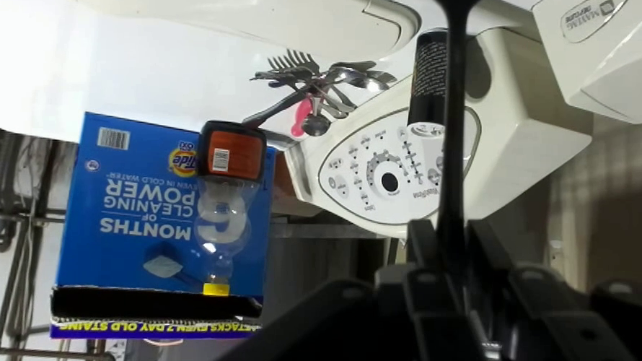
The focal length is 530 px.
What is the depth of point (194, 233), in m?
0.796
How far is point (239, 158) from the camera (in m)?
0.779
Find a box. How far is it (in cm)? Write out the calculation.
Location: (135, 258)
Opposite edges: (151, 337), (186, 131)
Size in the image = √((186 - 151)² + (337 - 131)²) = 209 px
Actual size ≈ 30.8 cm
Distance = focal length × actual size / size in the image = 530 × 30.8 / 209 = 78.1 cm
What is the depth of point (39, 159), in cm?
209.3
